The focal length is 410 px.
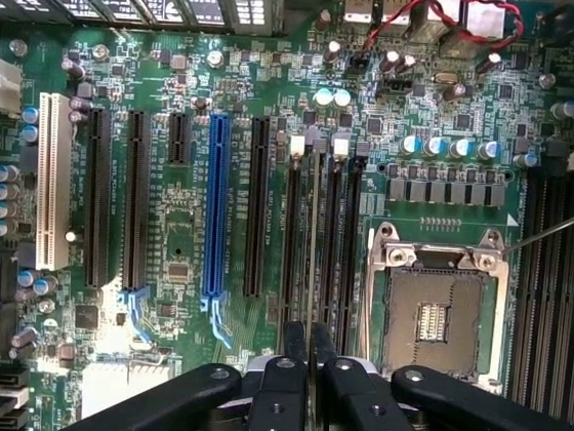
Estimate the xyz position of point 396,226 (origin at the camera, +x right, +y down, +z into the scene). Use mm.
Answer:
(56, 6, 211)

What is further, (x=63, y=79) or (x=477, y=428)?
(x=63, y=79)

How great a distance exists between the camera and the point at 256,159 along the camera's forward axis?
198mm

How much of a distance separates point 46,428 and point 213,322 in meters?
0.11

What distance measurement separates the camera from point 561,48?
0.21 m

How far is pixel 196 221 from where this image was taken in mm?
206

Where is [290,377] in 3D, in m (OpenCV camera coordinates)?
(0.001, 0.041, 0.102)

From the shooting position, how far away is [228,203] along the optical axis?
0.21m

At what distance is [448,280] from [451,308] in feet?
0.05

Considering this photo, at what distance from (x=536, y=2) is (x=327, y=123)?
0.11m

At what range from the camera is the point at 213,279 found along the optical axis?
0.20 meters

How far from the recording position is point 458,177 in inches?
8.30

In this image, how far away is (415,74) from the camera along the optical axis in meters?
0.21

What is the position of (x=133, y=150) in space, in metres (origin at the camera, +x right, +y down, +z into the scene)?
(-0.074, -0.032, 0.193)

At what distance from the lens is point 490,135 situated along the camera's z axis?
0.692ft

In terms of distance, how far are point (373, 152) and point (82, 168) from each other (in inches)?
5.86

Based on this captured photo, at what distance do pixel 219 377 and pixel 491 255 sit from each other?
0.539 feet

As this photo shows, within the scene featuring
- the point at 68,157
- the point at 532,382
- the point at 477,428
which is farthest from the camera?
the point at 532,382

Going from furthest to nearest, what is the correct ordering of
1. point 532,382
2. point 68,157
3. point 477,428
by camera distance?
point 532,382 > point 68,157 > point 477,428

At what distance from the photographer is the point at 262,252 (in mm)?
204

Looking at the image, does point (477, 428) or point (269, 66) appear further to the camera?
point (269, 66)

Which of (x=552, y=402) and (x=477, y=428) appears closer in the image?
(x=477, y=428)

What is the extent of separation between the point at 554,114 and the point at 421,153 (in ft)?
0.23
